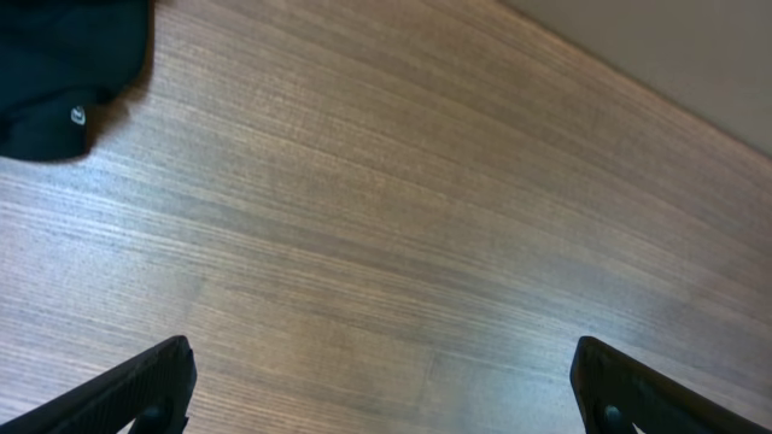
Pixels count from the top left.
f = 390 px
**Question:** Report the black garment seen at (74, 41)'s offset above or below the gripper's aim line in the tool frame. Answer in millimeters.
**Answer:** 65 up

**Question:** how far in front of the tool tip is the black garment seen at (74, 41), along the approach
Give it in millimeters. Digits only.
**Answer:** 171

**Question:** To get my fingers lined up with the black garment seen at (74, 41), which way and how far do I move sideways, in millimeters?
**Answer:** 177 to the left

